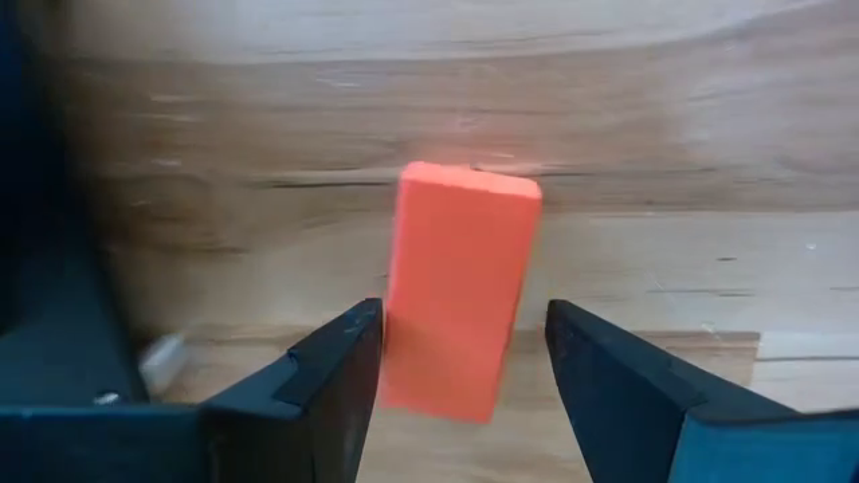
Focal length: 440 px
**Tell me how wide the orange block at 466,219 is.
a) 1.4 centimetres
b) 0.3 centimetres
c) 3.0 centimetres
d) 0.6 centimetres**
c) 3.0 centimetres

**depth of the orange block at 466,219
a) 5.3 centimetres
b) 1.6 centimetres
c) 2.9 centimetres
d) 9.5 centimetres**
d) 9.5 centimetres

